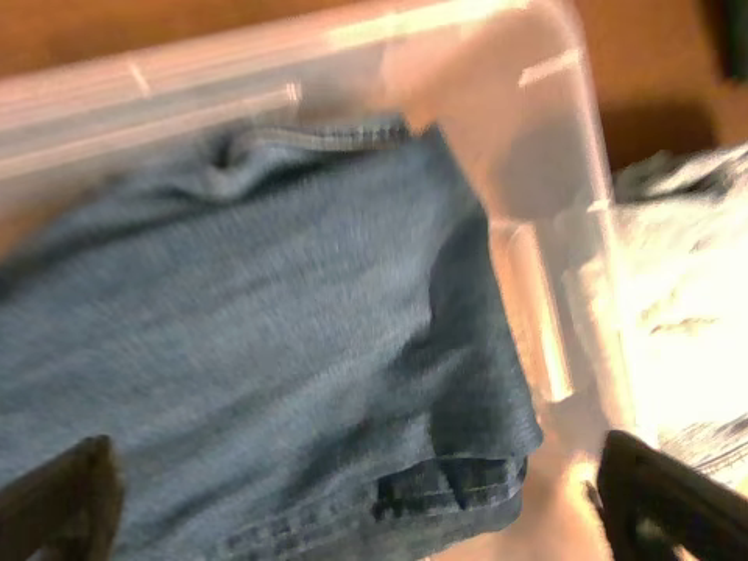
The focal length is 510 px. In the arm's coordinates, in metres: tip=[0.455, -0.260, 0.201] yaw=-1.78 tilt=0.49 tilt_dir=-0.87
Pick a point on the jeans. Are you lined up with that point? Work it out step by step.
Jeans: pixel (242, 320)
Going straight down, the gripper lands at: (264, 333)
Gap right in the image ≈ -0.009 m
Gap up in the image ≈ 0.006 m
Image right, in the arm's axes = (cos(yaw), sin(yaw)) = (cos(-1.78), sin(-1.78)) = (-0.208, -0.978)
Image up, in the arm's axes = (-sin(yaw), cos(yaw)) = (0.978, -0.208)
Move = gap right * image right + gap up * image up = -0.009 * (-0.208, -0.978) + 0.006 * (0.978, -0.208) = (0.008, 0.008) m
Goal = tip + move = (0.455, -0.260) + (0.008, 0.008) = (0.463, -0.252) m
Distance to move = sqrt(0.008^2 + 0.008^2) = 0.011 m
Lined up (within 0.02 m)? 0.011 < 0.02, so yes
